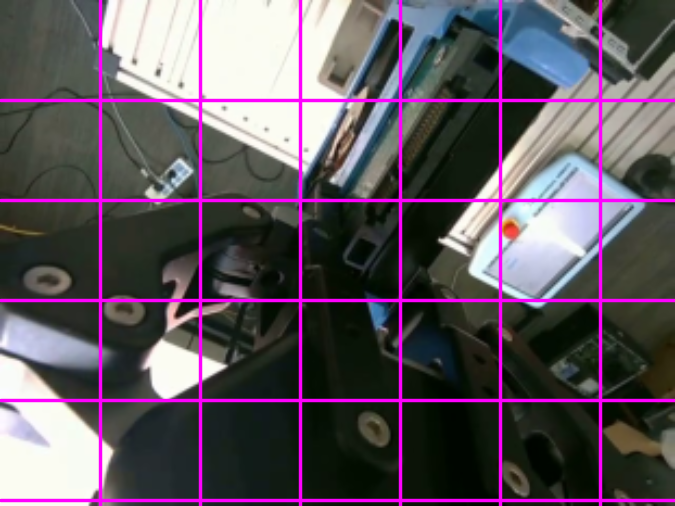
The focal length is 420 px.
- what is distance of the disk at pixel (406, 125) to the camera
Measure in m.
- It's about 0.12 m away.
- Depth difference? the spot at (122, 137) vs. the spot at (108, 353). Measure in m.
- Roughly 1.54 m farther from the camera.
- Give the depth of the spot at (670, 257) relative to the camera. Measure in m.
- I'd say 1.88 m.
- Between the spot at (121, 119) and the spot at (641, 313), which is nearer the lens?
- Going with the spot at (121, 119).
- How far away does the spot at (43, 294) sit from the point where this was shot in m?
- Depth: 0.07 m.
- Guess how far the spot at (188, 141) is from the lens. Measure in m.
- 1.62 m or so.
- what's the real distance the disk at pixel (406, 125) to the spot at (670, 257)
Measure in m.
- approx 2.31 m
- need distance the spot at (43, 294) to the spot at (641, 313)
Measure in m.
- Looks like 2.55 m.
